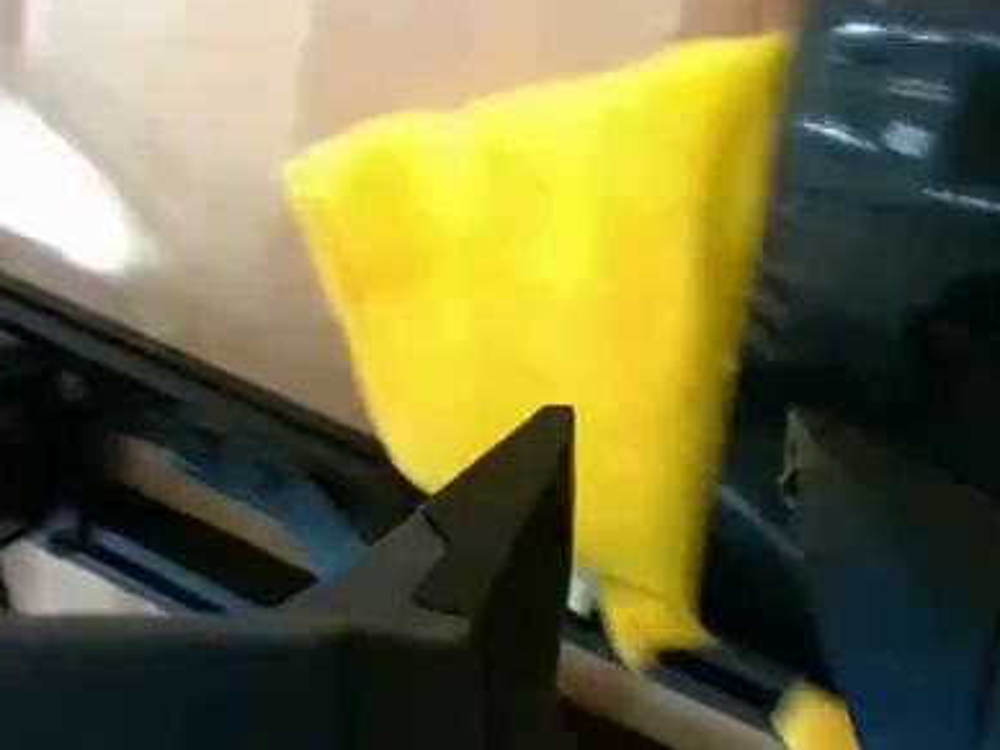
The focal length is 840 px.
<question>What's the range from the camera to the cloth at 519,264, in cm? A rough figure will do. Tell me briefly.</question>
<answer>About 19 cm from the camera.</answer>
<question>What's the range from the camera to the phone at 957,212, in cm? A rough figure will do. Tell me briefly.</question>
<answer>About 13 cm from the camera.</answer>
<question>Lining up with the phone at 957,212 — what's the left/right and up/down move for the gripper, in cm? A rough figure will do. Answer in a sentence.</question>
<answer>Slide 5 cm to the right and 2 cm up.</answer>
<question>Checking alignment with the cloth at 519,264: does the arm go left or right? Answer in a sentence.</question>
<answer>For the cloth at 519,264, it's left.</answer>
